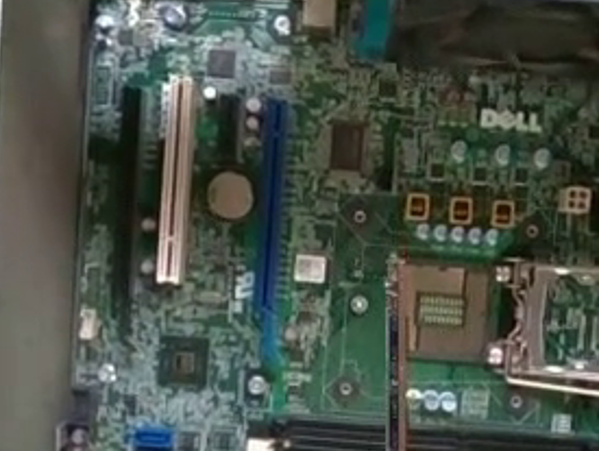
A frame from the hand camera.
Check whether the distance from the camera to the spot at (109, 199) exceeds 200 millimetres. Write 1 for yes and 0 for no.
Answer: 1
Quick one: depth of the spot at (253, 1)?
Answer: 380 millimetres
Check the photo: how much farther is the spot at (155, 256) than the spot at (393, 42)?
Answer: 74 millimetres
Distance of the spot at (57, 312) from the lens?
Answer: 358 millimetres
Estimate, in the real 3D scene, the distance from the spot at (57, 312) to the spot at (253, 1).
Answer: 155 millimetres
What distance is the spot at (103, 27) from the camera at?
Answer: 379 millimetres
